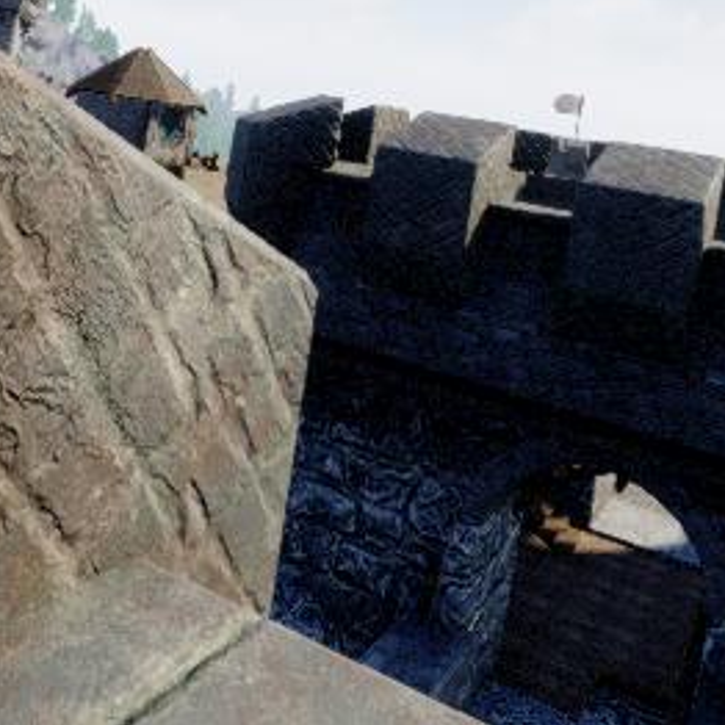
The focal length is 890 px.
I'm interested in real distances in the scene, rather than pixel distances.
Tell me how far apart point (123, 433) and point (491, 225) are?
9473mm

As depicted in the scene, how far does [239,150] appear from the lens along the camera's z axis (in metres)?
12.0

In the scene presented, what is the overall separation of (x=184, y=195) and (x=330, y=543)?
11885 mm

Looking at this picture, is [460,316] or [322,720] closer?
[322,720]

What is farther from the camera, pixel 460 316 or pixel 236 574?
pixel 460 316

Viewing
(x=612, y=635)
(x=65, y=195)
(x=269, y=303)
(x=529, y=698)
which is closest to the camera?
(x=65, y=195)

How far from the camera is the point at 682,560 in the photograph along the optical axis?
62.6 feet

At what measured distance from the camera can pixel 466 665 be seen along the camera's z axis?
12.2 meters

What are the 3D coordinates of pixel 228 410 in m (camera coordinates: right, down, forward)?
(-0.29, 0.09, 1.97)

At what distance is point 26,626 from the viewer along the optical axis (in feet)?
5.16

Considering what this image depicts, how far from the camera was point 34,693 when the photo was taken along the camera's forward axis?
1436mm

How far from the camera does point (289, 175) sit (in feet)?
38.5

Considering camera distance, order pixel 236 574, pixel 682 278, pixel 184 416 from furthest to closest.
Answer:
pixel 682 278
pixel 236 574
pixel 184 416

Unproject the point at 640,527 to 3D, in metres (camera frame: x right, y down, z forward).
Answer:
(5.97, 3.30, 20.26)

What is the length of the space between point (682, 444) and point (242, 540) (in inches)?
347

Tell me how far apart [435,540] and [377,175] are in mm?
4888

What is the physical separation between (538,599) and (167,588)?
51.7 feet

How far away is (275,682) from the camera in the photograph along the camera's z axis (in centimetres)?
155

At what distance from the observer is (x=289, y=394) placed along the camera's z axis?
7.19ft

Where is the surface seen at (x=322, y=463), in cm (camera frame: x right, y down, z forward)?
(-56, 128, 1306)

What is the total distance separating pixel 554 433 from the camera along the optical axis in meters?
10.9

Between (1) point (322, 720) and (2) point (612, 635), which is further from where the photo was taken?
(2) point (612, 635)

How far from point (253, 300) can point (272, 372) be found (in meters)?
0.22
